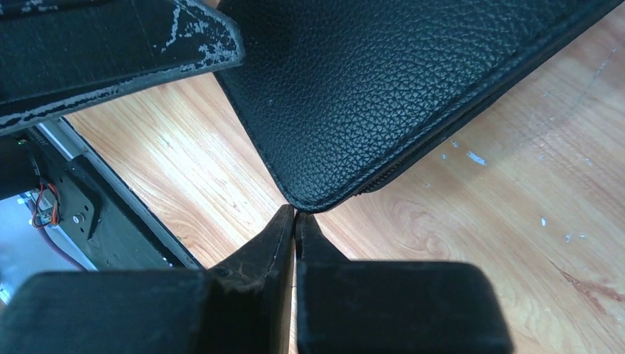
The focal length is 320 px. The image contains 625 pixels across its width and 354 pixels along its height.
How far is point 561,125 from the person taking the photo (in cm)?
11.8

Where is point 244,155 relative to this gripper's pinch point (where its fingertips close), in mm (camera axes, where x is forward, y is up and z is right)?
(51, 30, -35)

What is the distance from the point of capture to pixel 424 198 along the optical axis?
0.154 meters

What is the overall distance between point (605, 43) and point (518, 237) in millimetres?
80

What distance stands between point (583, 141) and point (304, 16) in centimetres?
11.4

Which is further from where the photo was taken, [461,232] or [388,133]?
[461,232]

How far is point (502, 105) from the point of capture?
4.93 inches

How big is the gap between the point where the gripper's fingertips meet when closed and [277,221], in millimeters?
28

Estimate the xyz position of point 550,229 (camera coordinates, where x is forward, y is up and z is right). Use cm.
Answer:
(13.3, -2.3, 10.2)

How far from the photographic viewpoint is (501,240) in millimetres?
144

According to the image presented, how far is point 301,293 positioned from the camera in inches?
1.29

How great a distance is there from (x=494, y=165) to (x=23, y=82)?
0.534ft

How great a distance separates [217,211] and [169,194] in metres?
0.050

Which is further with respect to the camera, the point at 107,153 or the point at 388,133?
the point at 107,153

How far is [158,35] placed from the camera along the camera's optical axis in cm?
8.8

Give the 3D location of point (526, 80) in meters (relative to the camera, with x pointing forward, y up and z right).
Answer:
(0.119, 0.036, 0.082)

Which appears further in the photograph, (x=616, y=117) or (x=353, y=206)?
(x=353, y=206)

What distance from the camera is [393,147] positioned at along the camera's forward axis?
0.335 ft

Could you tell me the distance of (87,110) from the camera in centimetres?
26.5

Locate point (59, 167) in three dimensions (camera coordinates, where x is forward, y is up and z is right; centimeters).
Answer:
(31.2, 0.8, -25.0)

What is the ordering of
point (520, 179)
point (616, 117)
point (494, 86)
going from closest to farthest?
1. point (494, 86)
2. point (616, 117)
3. point (520, 179)

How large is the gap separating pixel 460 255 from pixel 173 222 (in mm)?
216

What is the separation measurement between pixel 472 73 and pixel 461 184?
6.7 centimetres

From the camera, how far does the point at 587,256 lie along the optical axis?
0.130m

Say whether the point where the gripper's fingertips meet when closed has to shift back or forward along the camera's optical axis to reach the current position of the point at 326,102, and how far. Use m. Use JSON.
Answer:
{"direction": "back", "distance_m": 0.038}

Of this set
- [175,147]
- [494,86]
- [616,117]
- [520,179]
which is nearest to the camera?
[494,86]

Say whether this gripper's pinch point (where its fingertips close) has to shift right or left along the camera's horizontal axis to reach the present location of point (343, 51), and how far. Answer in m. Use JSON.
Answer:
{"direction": "right", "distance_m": 0.018}
